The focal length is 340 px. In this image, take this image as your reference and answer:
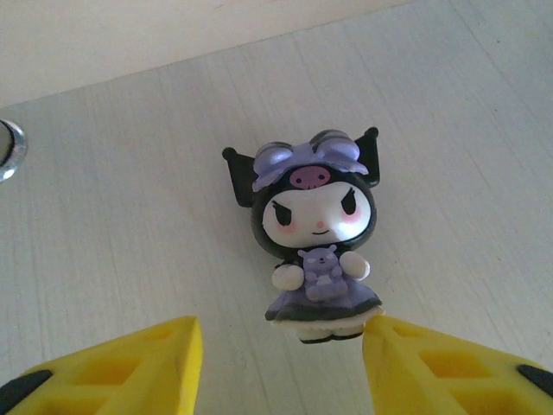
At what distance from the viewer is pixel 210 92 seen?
14.0cm

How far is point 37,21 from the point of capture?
23.8 cm

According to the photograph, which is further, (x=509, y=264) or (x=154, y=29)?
(x=154, y=29)

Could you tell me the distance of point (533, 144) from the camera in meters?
0.133

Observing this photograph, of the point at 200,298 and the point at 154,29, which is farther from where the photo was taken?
the point at 154,29

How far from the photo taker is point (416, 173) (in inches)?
5.05

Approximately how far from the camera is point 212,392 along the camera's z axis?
0.333 feet

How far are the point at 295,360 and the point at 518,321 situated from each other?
0.074 metres

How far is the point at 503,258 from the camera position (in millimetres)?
117

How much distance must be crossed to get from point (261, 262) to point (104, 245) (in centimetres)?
5.5

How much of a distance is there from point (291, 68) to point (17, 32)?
21.6 centimetres

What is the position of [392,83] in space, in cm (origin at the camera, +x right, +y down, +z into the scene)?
(4.9, -5.2, 14.3)

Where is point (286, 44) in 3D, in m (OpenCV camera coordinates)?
(0.004, -0.072, 0.150)

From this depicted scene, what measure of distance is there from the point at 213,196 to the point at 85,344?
63 millimetres

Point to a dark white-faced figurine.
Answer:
(313, 233)

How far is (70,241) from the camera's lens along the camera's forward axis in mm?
117

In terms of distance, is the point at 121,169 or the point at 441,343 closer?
the point at 441,343

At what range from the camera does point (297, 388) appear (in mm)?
102
